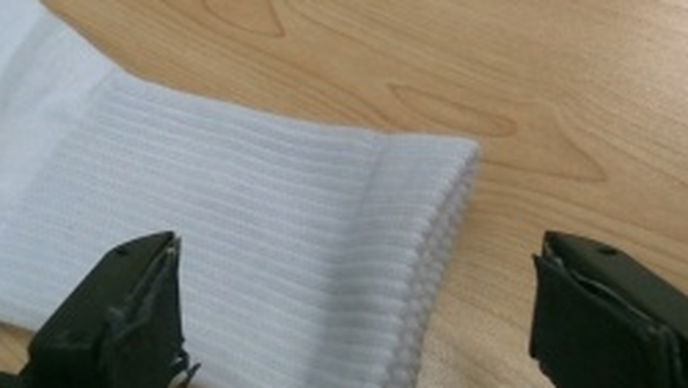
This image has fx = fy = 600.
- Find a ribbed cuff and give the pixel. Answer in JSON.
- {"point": [276, 282]}
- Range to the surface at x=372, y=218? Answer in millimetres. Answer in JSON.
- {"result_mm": 129}
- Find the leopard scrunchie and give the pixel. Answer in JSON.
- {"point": null}
